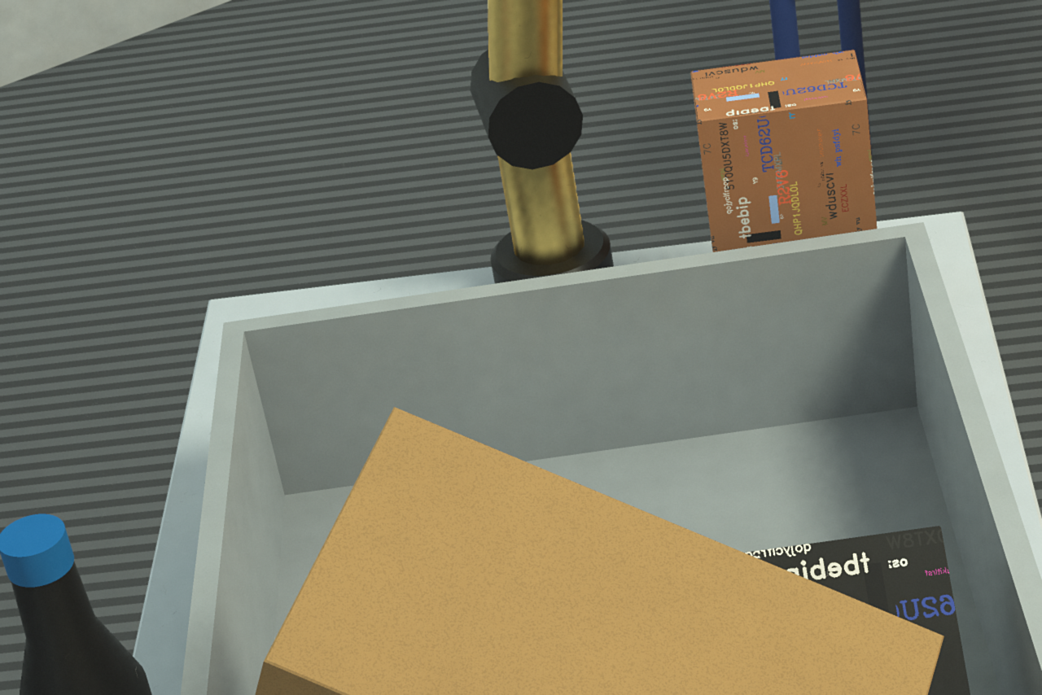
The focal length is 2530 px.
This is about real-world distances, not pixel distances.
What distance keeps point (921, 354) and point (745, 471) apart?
122mm

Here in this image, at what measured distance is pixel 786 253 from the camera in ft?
4.632

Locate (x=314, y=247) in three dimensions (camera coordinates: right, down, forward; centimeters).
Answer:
(-26.9, -13.0, 329.3)

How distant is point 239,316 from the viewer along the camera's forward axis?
1.670 meters

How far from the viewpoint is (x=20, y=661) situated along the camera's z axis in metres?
2.671

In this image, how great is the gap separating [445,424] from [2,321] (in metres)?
1.893

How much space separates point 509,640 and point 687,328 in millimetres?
436

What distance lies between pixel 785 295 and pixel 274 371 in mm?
294

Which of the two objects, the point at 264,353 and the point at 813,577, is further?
the point at 264,353

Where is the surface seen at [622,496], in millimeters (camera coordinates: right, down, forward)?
(58, 85, 1443)

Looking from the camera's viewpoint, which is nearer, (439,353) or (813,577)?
(813,577)

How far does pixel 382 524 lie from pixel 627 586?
10.6cm

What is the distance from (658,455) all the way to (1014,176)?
1821 mm

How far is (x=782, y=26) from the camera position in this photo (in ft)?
9.063

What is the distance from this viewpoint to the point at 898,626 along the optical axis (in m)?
1.081

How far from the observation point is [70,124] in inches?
145.15

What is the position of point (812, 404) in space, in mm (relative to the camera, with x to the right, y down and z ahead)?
(170, 33, 1469)

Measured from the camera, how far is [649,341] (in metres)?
1.441

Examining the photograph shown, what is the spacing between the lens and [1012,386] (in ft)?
9.244

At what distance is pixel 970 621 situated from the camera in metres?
1.311
